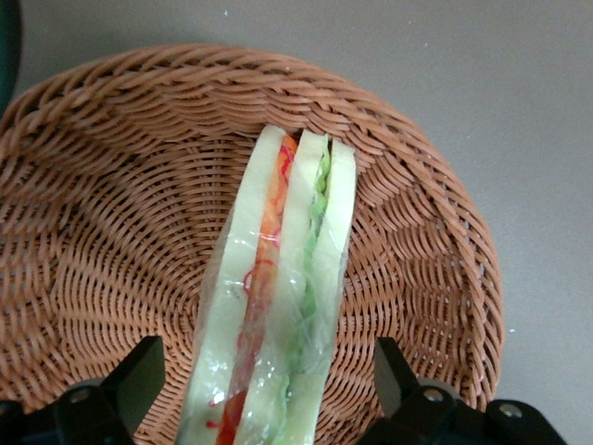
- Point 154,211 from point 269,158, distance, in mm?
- Somewhere around 84 millimetres.
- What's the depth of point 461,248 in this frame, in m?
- About 0.171 metres from the camera.
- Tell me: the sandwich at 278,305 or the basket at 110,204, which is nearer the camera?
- I'd say the sandwich.
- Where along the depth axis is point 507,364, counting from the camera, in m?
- The depth is 0.251 metres.
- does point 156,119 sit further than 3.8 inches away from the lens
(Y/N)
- Y.
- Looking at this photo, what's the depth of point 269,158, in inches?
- 6.4 inches.
